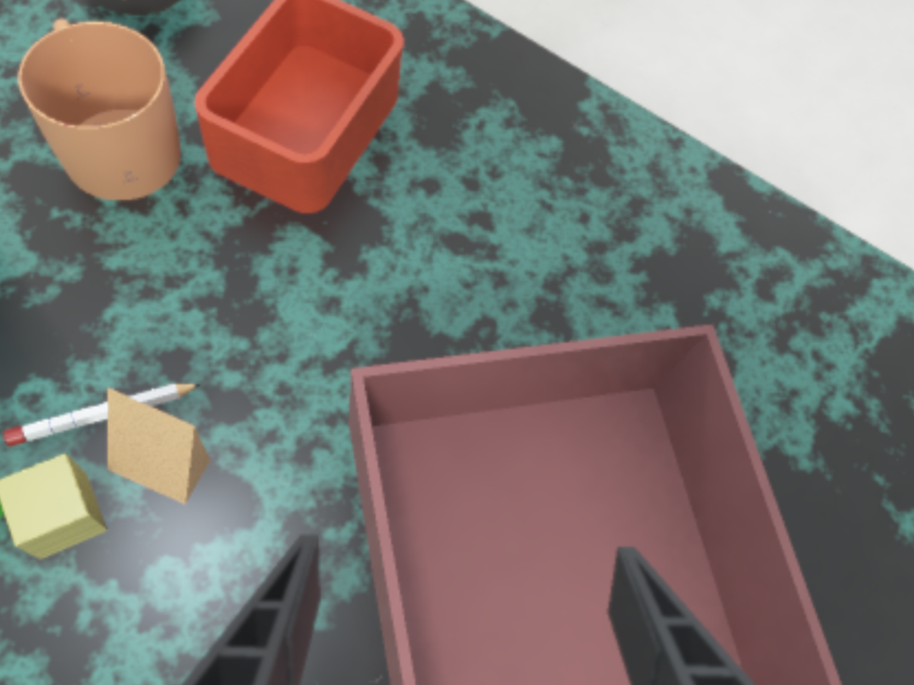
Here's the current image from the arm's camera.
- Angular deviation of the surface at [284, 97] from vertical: 90°
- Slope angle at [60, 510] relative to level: 1°
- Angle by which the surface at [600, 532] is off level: 0°
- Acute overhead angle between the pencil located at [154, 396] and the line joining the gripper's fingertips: 23°
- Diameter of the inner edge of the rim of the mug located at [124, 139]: 81 mm
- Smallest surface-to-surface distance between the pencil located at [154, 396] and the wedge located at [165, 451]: 7 mm
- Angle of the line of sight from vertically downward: 28°
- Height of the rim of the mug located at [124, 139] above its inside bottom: 69 mm
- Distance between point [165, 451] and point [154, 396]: 50 mm
